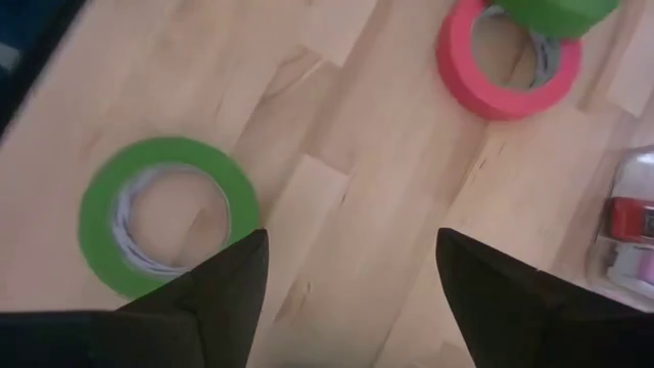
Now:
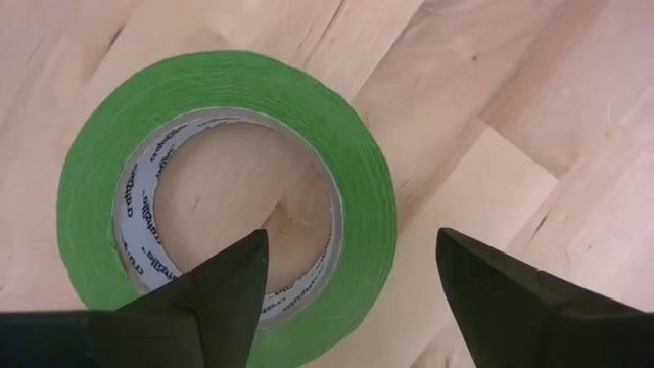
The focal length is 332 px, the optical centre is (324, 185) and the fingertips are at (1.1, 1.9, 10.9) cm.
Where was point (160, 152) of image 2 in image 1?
[131, 192]
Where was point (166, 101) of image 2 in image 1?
[133, 165]
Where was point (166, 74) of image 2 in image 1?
[133, 151]
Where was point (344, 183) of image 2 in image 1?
[232, 199]
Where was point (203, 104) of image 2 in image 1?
[153, 163]
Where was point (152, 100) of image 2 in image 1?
[126, 165]
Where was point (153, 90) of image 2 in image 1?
[127, 160]
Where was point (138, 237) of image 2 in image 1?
[122, 238]
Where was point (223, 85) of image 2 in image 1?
[163, 152]
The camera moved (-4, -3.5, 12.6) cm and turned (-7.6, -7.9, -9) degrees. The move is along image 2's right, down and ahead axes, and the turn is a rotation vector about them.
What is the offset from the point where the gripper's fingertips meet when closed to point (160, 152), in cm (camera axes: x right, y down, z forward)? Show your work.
In image 1: (131, 192)
Lens distortion: small, but the parallax is too slight for a reliable depth
Depth by eye ≈ 12.4 cm
Right of the camera = (x - centre x) × depth / focal length = (160 - 324) × 12.4 / 332 = -6.1 cm
Down from the camera = (y - centre y) × depth / focal length = (152 - 185) × 12.4 / 332 = -1.2 cm
Offset = (right, down, depth) - fingertips = (-6.1, -1.2, 12.4) - (1.1, 1.9, 10.9) = (-7.2, -3.1, 1.5) cm
If I closed now, would that point be between the fingertips? no
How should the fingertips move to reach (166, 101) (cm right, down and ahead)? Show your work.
In image 1: (133, 165)
Lens distortion: small
With the camera's turn undone = (133, 165) rotated by (7.6, 7.9, 9) degrees = (195, 98)
Shift in x = 195 - 166 = 29 px
Pixels from centre = 195 - 324 = -129 px
Depth = (focal length × move right - pixels from centre × move ahead) / shift = (332 × (-4) - (-129) × 12.6) / 29 = (-1328 - (-1625.4)) / 29 = 297.4 / 29 = 10.3 cm
Right of the camera = (x - centre x) × depth / focal length = (166 - 324) × 10.3 / 332 = -4.9 cm
Down from the camera = (y - centre y) × depth / focal length = (101 - 185) × 10.3 / 332 = -2.6 cm
Offset = (right, down, depth) - fingertips = (-4.9, -2.6, 10.3) - (1.1, 1.9, 10.9) = (-6.0, -4.5, -0.6) cm
If I closed now, would that point be between the fingertips? no
